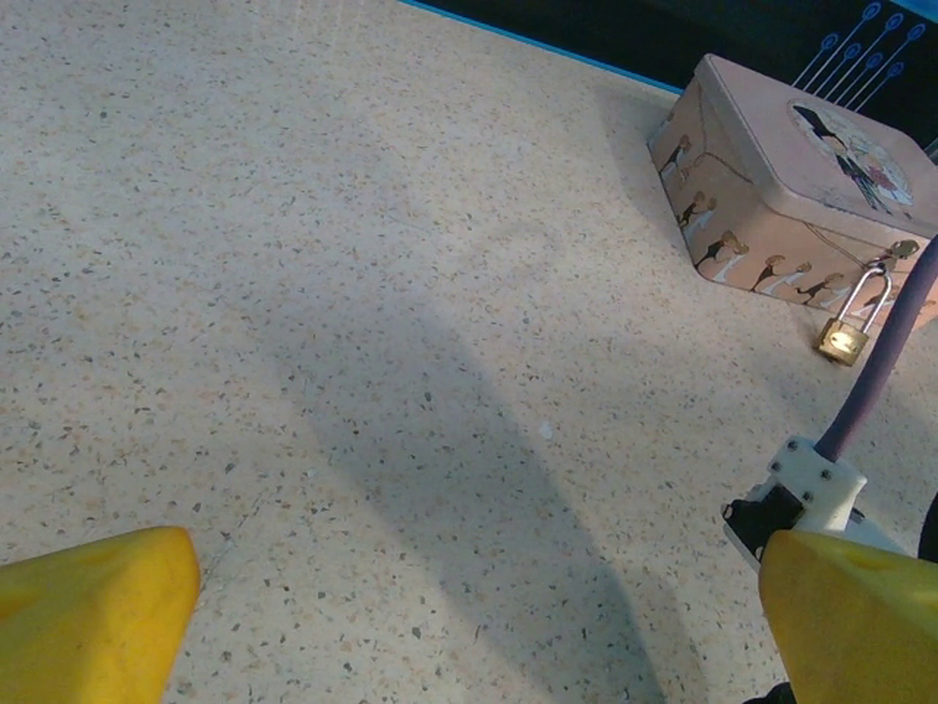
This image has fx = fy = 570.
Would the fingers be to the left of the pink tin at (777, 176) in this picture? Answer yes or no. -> Yes.
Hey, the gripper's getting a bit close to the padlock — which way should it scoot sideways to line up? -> Right.
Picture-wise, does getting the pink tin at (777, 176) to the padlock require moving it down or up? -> Down.
